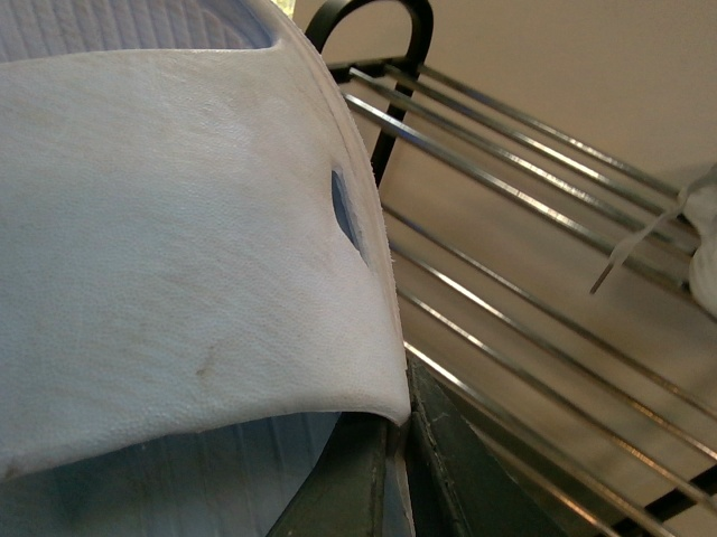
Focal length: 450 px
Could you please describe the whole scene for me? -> A pale, slightly scuffed item that looks like a slide sandal fills the left side of the view, with dark gripper fingers at its lower edge. Behind it is a rack of shiny metal bars with a black frame, set against a plain beige wall. Something whitish with a thin strand hanging from it is partly visible at the right edge.
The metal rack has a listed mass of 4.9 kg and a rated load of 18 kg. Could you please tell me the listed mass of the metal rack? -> 4.9 kg
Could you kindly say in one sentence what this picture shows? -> The picture shows a close view of a pale, worn item resembling a slide sandal at dark gripper fingers, with a metal-barred rack and a plain wall behind it.
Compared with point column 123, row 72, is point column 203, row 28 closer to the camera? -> no
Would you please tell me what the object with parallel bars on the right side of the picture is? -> A metal rack
